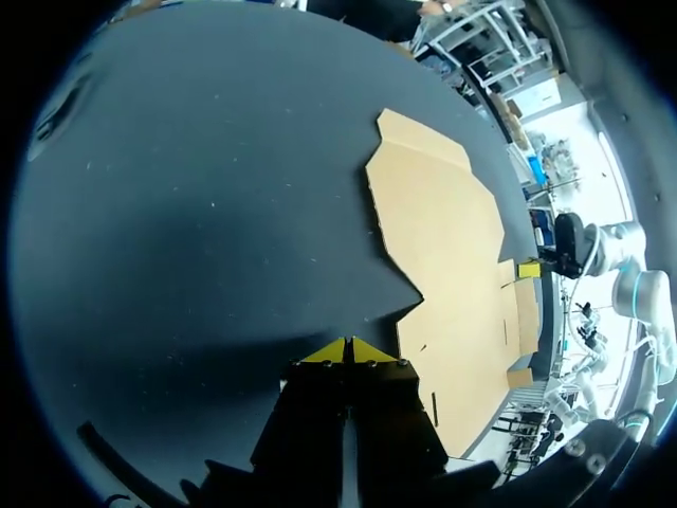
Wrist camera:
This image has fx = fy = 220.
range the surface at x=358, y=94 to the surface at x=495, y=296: 30.2 centimetres
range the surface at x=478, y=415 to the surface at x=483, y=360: 8.4 centimetres
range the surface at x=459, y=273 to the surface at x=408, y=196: 9.6 centimetres
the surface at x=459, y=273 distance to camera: 20.8 centimetres
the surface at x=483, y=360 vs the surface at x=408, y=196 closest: the surface at x=408, y=196
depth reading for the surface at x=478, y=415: 20.7 centimetres
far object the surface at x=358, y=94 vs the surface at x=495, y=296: the surface at x=495, y=296
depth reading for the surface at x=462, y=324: 20.0 centimetres
